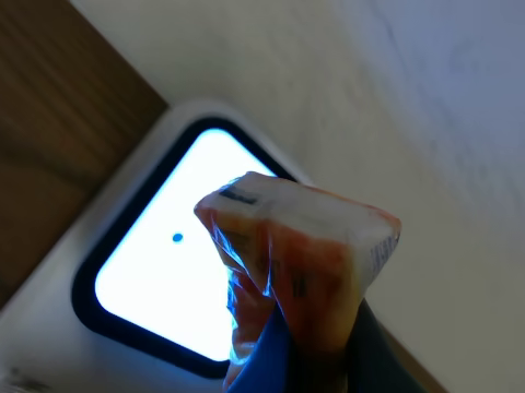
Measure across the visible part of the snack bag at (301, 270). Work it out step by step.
Real span ≈ 4.2 cm
Edges: (229, 282), (388, 256)
Span in the image = √((388 - 229)² + (282 - 256)²) = 161 px
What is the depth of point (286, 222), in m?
0.080
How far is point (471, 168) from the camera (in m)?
0.180
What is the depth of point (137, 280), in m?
0.107
